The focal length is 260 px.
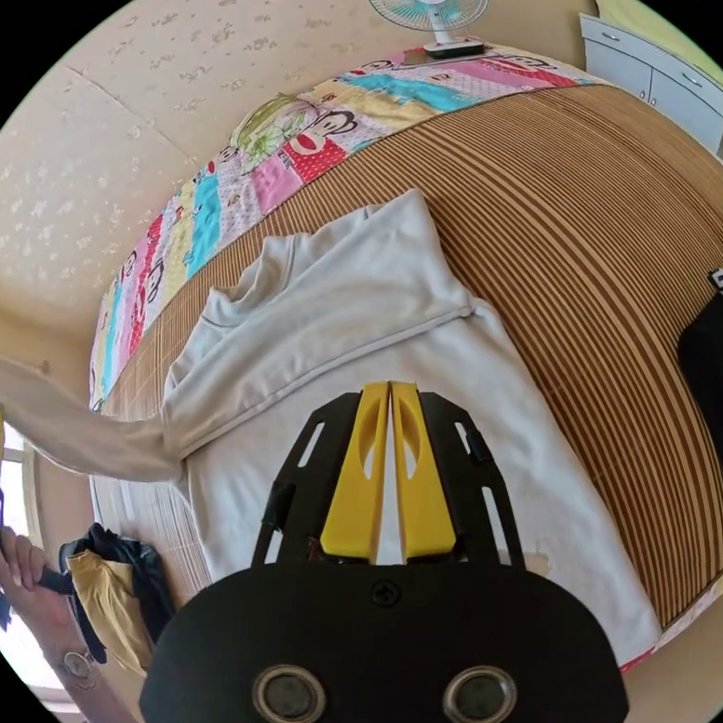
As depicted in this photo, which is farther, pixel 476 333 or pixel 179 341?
pixel 179 341

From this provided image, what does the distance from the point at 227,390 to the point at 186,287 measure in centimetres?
29.8

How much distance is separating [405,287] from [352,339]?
0.069 m

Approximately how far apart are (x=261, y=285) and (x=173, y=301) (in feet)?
1.019

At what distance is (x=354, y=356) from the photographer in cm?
24.2

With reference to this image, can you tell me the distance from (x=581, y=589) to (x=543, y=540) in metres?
0.061

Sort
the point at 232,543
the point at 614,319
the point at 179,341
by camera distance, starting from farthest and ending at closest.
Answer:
the point at 179,341, the point at 232,543, the point at 614,319

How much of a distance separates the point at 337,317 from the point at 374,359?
0.197 feet

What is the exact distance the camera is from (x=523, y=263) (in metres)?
0.202

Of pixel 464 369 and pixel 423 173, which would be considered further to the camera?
pixel 423 173

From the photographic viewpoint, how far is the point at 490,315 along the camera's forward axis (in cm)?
20.0

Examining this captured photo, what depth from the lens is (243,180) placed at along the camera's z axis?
0.533 m

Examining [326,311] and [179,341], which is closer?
[326,311]

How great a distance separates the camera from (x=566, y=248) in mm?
188

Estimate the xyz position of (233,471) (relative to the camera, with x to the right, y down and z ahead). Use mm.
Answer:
(-153, 123, 269)

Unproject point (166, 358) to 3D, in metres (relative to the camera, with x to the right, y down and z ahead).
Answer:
(-0.363, -0.015, 0.414)

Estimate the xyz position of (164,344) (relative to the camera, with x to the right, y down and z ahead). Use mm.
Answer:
(-383, -42, 431)

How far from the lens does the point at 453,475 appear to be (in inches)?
2.75

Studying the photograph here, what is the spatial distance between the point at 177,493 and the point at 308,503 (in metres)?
0.390

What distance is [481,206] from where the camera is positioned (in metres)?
0.238

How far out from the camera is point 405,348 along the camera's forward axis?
0.226 metres

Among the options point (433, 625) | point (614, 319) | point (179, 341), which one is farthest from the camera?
point (179, 341)

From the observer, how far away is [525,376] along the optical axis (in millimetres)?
175
